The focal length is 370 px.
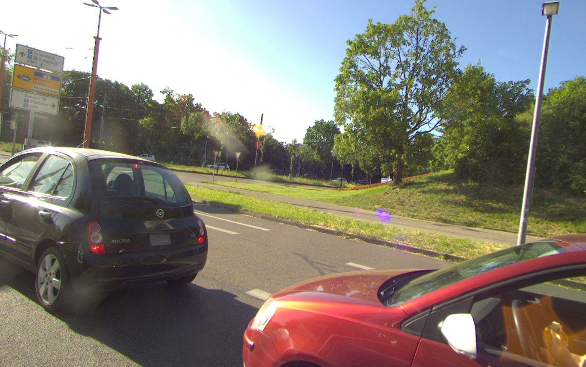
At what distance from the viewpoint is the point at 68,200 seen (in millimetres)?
4321

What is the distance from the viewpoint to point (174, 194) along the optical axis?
14.2ft

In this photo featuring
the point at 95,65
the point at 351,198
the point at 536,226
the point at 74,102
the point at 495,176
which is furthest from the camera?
the point at 74,102

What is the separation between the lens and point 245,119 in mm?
77604

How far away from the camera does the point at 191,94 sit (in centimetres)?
7850

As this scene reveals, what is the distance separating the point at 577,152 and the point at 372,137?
9866 millimetres

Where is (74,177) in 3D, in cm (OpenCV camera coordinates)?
(-220, -6, 378)

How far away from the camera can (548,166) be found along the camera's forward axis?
58.3 ft

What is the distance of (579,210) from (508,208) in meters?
2.75

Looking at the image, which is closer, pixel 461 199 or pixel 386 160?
pixel 461 199

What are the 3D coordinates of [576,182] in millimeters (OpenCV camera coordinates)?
(13312, -38, 16725)

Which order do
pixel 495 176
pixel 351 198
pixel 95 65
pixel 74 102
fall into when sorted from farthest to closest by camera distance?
pixel 74 102
pixel 95 65
pixel 351 198
pixel 495 176

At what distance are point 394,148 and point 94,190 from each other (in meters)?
19.6

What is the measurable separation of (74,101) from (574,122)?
68575 mm

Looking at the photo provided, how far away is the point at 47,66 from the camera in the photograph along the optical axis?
20815 millimetres

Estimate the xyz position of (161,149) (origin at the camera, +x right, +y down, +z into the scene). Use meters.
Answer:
(-25.67, -6.41, 72.50)

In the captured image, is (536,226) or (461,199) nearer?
(536,226)

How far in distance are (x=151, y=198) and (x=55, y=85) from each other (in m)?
21.7

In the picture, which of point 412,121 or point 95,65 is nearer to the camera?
point 412,121

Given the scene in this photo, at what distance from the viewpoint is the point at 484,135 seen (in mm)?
21976

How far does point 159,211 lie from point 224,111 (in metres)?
44.3

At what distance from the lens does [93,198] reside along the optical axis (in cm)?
359

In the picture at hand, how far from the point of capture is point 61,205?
11.8ft
